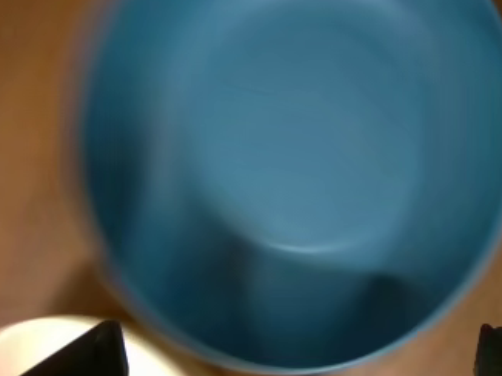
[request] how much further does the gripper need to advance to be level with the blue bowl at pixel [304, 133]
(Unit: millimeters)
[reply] 151
